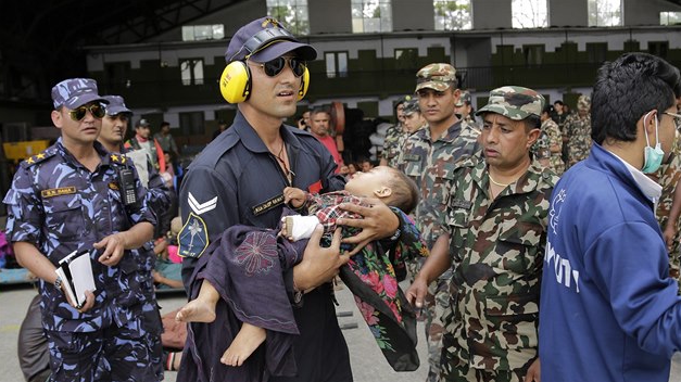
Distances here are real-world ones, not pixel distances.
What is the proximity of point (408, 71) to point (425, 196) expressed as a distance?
26.5 m

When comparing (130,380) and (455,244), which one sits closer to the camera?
(455,244)

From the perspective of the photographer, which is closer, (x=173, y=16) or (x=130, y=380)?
(x=130, y=380)

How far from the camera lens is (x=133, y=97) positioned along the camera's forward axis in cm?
2955

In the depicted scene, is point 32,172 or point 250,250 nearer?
point 250,250

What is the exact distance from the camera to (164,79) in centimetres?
3018

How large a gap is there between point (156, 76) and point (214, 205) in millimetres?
29891

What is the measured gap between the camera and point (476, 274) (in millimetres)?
2940

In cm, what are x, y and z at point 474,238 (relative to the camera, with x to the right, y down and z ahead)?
(66, 23, 299)

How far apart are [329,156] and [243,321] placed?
0.94 meters

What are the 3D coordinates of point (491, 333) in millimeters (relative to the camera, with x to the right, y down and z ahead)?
(722, 683, 2899)

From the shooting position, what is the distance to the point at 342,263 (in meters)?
2.22

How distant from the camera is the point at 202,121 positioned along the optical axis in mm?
30541

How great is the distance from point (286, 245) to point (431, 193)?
286 cm

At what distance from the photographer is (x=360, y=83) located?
3041 centimetres

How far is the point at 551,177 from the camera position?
2.95 m

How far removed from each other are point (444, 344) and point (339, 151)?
280 inches

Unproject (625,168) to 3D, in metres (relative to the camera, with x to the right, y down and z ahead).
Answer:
(0.94, -0.07, 1.99)

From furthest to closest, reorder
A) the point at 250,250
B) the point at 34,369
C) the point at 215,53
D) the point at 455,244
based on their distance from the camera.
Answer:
the point at 215,53
the point at 34,369
the point at 455,244
the point at 250,250

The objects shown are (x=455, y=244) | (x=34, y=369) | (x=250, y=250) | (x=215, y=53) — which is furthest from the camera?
(x=215, y=53)

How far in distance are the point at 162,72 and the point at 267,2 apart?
22.1ft

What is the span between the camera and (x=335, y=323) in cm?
254

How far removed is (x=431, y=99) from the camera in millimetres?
4856
